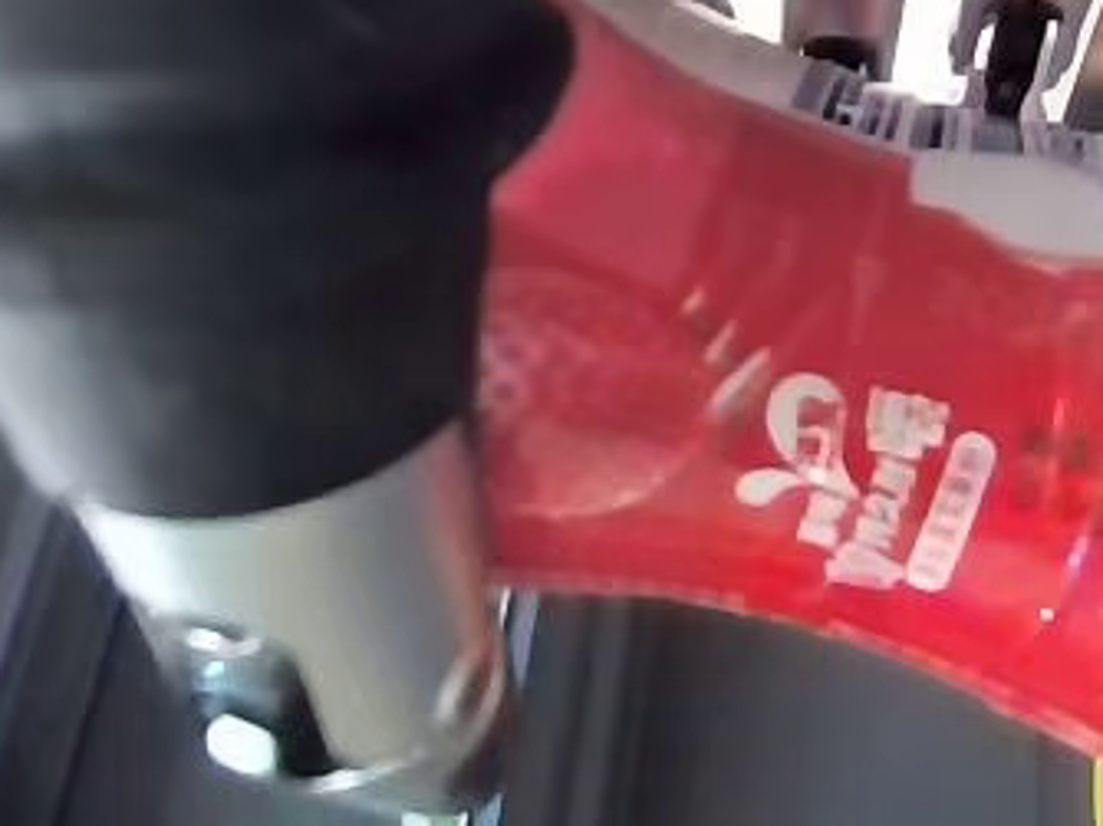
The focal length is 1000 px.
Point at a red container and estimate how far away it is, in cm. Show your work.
Pixel: (801, 386)
Edge pixels: (833, 634), (969, 166)
Apparent size = √((969 − 833)² + (634 − 166)²) = 487 px
True size ≈ 4.7 cm
Depth = focal length × true size / apparent size = 1000 × 4.7 / 487 = 9.7 cm
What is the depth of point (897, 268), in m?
0.092
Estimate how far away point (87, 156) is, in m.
0.049
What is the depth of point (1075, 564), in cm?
9.0
